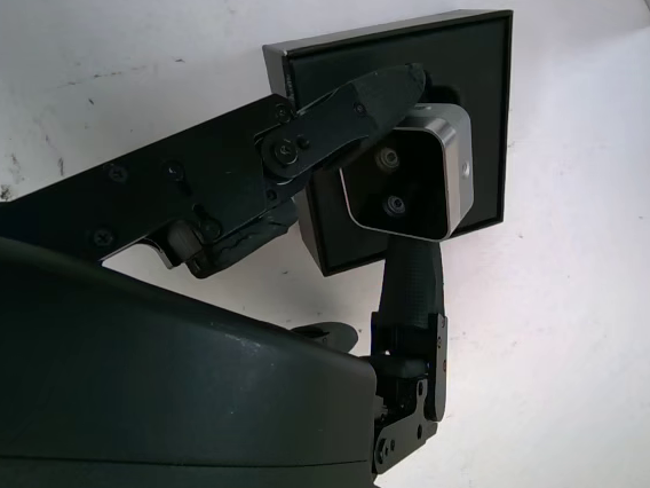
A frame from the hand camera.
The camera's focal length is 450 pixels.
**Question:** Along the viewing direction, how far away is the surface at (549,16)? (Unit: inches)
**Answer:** 8.0 in

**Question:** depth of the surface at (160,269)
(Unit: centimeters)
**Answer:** 20.4 cm

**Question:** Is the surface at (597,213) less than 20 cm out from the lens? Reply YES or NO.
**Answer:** NO

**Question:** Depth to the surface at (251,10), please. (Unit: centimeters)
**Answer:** 16.7 cm

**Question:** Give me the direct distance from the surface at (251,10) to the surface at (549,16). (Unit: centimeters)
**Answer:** 13.7 cm

